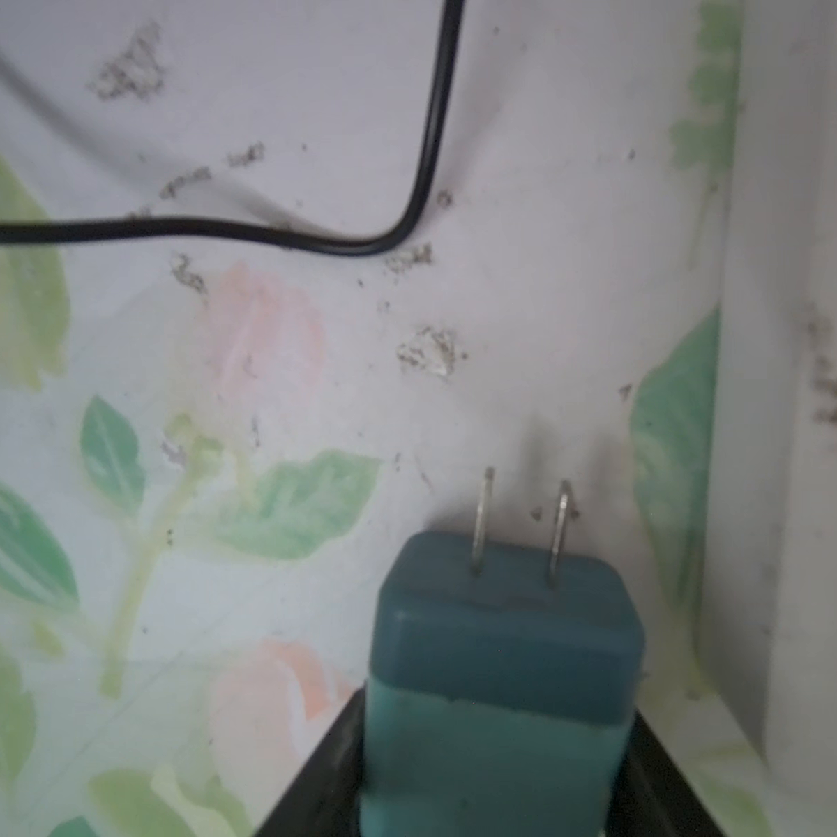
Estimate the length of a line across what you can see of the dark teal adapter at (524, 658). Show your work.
Real size ≈ 4.0 cm
Endpoints: (372, 649), (640, 665)
Apparent size = sqrt((640 - 372)^2 + (665 - 649)^2) = 268 px
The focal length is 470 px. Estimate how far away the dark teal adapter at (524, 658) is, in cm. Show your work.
Depth = focal length * real size / apparent size = 470 * 4.0 / 268 = 7.0 cm
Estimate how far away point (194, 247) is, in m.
0.089
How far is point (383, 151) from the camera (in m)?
0.083
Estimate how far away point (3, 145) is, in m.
0.089
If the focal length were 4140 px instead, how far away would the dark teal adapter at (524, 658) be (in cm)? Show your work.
Depth = focal length * real size / apparent size = 4140 * 4.0 / 268 = 61.8 cm
